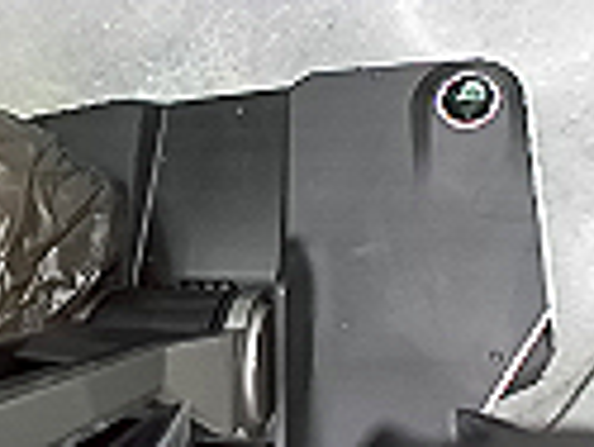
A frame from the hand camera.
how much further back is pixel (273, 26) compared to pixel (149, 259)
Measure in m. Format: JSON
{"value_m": 0.321}
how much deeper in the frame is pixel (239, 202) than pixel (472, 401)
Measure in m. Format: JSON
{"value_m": 0.090}
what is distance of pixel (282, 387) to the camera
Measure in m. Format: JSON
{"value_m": 0.375}
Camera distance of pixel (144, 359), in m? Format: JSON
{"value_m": 0.229}
